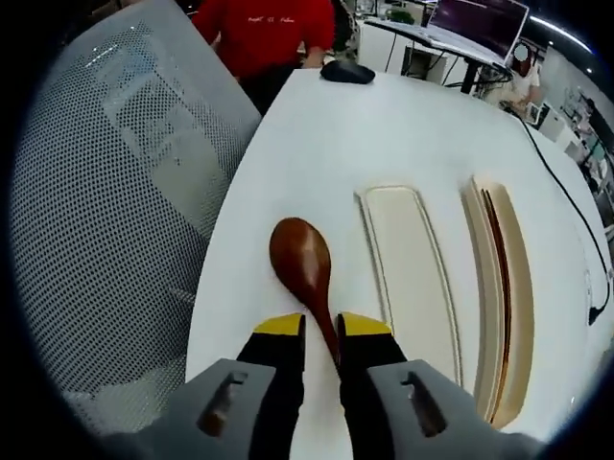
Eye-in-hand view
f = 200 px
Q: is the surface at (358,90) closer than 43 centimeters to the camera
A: Yes
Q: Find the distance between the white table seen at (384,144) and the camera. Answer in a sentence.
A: The white table seen at (384,144) is at a depth of 20.4 centimeters.
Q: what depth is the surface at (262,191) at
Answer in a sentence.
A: The range from the camera to the surface at (262,191) is 17.8 centimeters.
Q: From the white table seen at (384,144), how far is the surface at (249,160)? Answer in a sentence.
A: The estimated distance from the surface at (249,160) to the white table seen at (384,144) is 14.7 centimeters.
